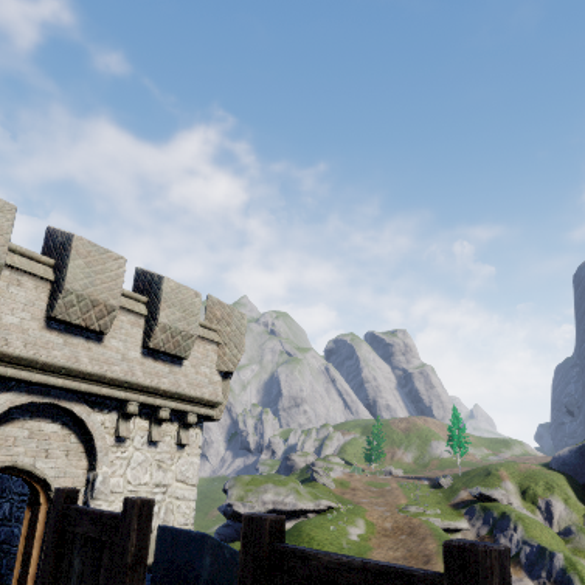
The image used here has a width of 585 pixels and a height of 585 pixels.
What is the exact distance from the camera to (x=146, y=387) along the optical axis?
38.8 feet

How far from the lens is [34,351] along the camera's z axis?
9.69 meters

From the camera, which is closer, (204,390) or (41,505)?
(41,505)

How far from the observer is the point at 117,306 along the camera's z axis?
10953 mm

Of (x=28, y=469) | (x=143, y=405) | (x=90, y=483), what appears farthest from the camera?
(x=143, y=405)

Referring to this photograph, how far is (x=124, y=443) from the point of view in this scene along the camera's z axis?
11.6 m

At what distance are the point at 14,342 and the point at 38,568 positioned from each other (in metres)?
4.75

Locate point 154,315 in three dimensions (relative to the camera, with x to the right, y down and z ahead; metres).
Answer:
(-3.40, 0.64, 12.04)

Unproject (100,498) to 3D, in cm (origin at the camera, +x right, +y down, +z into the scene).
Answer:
(-430, 463, 1055)

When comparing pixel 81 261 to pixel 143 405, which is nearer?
pixel 81 261

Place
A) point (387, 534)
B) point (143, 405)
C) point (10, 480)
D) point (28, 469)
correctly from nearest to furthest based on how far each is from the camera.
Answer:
1. point (28, 469)
2. point (143, 405)
3. point (10, 480)
4. point (387, 534)

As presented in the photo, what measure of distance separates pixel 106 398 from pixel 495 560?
1109cm

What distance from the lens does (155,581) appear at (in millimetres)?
7493

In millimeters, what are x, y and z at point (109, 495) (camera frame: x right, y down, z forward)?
(-4171, 4648, 10754)

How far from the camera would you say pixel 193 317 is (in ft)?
42.3

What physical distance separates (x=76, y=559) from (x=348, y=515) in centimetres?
5455

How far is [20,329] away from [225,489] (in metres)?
54.9

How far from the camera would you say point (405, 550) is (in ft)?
144

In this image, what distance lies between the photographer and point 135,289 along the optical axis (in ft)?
42.0

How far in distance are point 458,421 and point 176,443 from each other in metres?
67.2

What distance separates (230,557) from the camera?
724 centimetres

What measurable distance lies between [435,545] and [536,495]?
2531 cm

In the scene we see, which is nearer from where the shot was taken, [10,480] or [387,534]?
[10,480]
